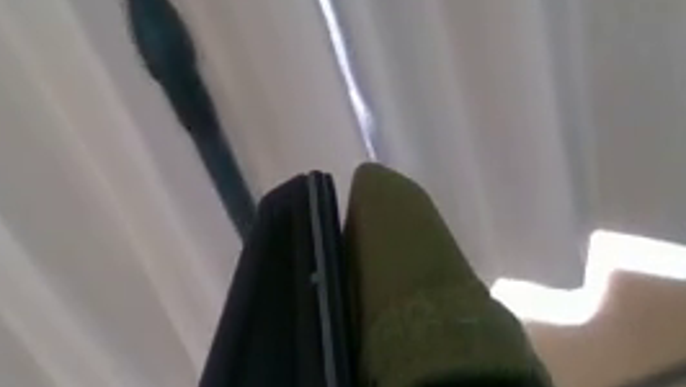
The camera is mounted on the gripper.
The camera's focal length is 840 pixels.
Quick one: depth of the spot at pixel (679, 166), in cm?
109.9
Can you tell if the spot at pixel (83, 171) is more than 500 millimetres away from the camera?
Yes
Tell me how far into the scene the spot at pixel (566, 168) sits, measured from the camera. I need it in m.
1.042
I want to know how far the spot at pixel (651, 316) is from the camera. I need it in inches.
46.8
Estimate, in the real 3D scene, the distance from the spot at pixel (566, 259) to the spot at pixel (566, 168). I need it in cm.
17.5
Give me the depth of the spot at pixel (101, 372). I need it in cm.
106.6
